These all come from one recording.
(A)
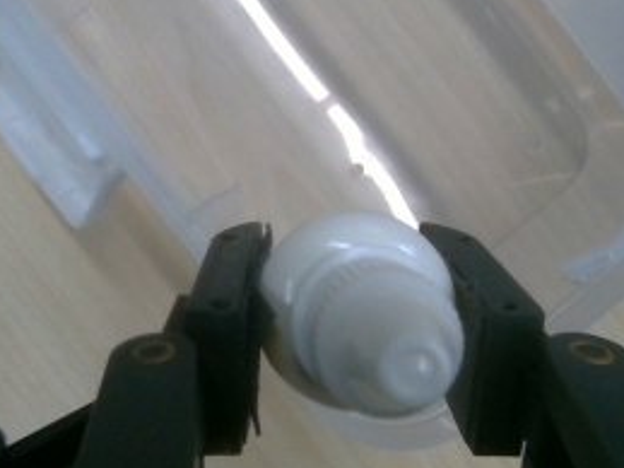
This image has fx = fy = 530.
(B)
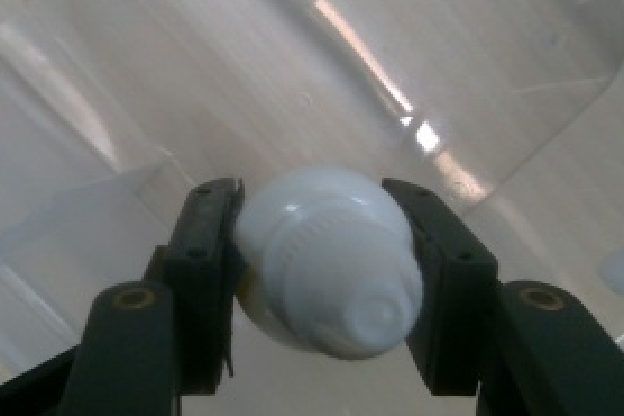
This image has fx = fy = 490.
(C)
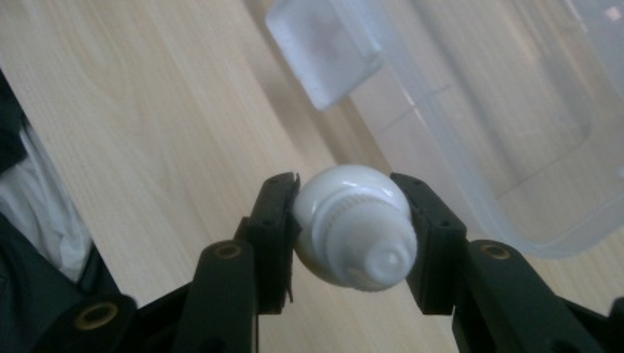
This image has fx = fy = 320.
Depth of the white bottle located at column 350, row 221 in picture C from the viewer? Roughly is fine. Roughly 73 mm.
